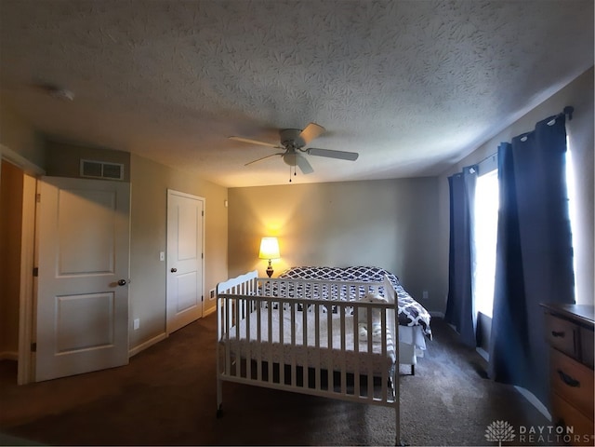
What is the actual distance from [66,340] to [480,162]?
4684 millimetres

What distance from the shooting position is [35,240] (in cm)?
234

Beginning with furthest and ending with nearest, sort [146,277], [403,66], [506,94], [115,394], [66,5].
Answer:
[146,277], [115,394], [506,94], [403,66], [66,5]

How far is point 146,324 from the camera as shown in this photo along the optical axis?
3029 mm

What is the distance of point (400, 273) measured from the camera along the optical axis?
4250 mm

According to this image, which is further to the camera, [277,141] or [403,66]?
[277,141]

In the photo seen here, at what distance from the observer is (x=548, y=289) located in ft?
5.68

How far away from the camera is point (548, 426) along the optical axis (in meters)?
1.74

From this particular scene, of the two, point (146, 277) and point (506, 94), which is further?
point (146, 277)

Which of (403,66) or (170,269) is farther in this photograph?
(170,269)

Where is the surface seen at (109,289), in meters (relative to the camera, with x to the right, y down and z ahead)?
(-1.96, 0.68, 2.56)

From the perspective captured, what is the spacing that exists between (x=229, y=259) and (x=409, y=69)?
176 inches

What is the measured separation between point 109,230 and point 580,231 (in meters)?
3.94

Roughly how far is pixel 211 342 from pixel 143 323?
2.76 ft

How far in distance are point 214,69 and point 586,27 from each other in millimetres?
1869

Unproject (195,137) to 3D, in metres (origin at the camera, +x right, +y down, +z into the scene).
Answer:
(-1.00, -0.85, 2.43)

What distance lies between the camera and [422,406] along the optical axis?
1.96 meters

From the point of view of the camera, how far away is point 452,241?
337cm

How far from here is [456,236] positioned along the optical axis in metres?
3.25

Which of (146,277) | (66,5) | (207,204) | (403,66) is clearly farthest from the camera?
(207,204)

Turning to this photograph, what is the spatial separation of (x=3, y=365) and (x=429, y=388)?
424cm

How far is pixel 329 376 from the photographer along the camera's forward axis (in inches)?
69.6

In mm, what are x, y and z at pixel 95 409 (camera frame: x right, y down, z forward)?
(-1584, 1453, 1932)
